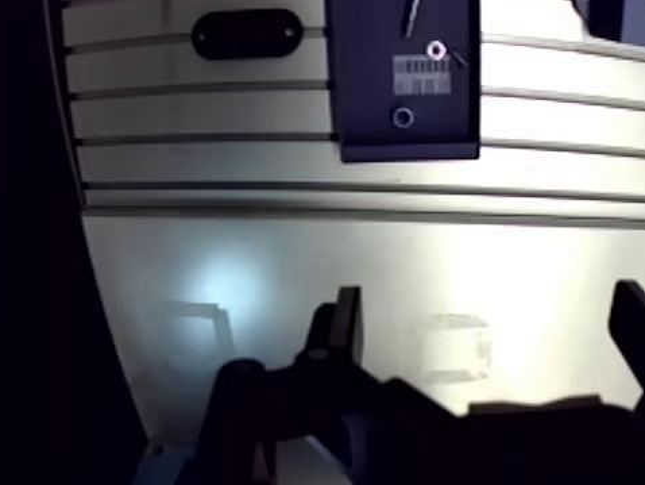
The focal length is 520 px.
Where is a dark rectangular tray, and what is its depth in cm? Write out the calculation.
Location: (367, 111)
Endpoints: (329, 70), (479, 67)
Span in pixels = sqrt((479 - 329)^2 + (70 - 67)^2) = 150 px
True span ≈ 13.1 cm
Depth = focal length * true span / span in pixels = 520 * 13.1 / 150 = 45.4 cm
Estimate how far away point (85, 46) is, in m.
0.432
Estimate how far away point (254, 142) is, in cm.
47.9
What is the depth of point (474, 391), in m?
0.601
